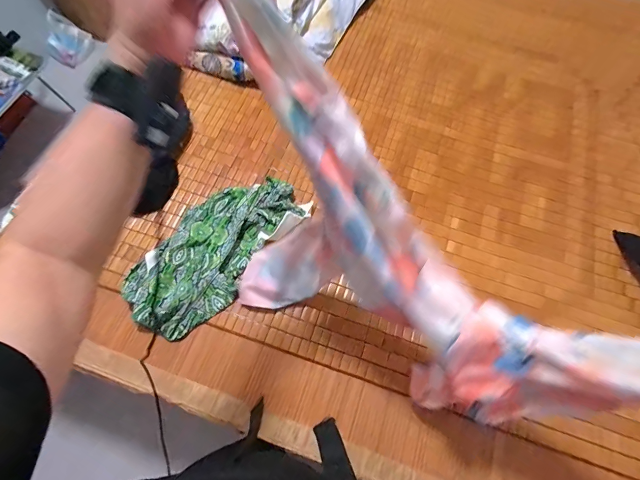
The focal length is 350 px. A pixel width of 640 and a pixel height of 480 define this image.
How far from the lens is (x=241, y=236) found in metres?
0.813

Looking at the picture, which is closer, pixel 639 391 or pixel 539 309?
pixel 639 391

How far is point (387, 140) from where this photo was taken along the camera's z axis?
3.187 ft

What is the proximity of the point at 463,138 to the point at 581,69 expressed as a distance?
518mm

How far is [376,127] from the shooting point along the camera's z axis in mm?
983

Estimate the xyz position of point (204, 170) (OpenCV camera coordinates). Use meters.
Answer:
(-0.300, -0.179, 0.904)

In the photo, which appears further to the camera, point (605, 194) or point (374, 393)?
point (605, 194)

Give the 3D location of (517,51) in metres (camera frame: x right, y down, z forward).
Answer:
(0.649, -0.618, 1.144)

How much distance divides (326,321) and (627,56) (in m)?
1.344

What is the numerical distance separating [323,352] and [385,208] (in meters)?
0.409

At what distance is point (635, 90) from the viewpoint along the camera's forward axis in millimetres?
1066

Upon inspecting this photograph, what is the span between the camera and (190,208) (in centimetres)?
85.8

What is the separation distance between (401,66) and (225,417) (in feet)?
3.486

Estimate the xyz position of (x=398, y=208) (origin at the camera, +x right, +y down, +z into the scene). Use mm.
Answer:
(104, -41, 461)

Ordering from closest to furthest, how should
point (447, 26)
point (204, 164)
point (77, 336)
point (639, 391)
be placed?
point (77, 336), point (639, 391), point (204, 164), point (447, 26)

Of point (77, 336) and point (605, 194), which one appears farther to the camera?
point (605, 194)

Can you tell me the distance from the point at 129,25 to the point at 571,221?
1.007m

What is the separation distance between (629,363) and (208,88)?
3.540 feet

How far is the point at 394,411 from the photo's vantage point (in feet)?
2.318

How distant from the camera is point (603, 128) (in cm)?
100.3

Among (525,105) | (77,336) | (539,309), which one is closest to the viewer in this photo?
(77,336)

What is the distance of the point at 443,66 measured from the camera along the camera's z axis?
3.568ft

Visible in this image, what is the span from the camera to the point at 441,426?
704 millimetres
